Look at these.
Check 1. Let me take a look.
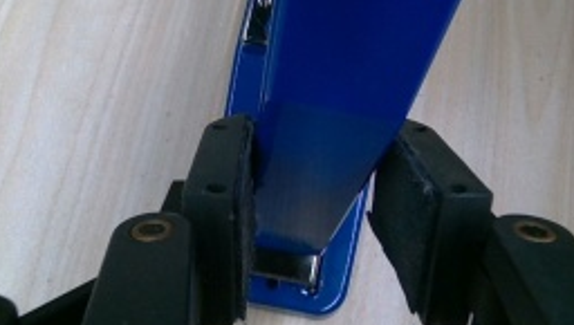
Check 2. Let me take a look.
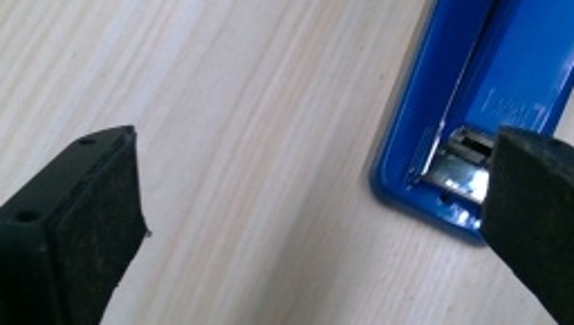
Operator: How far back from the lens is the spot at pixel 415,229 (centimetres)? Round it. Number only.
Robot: 17
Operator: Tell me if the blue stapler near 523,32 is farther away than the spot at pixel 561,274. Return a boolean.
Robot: True
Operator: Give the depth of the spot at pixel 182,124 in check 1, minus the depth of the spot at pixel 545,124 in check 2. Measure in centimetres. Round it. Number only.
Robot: 4
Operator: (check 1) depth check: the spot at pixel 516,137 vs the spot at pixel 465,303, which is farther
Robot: spot at pixel 516,137
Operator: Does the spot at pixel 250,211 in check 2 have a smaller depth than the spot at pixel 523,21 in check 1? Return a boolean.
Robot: True
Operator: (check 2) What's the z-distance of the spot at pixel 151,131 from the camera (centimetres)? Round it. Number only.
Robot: 17
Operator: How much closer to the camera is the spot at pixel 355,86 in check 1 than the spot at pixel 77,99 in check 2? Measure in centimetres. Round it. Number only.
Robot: 10
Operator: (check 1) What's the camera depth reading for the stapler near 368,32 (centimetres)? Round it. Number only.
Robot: 7
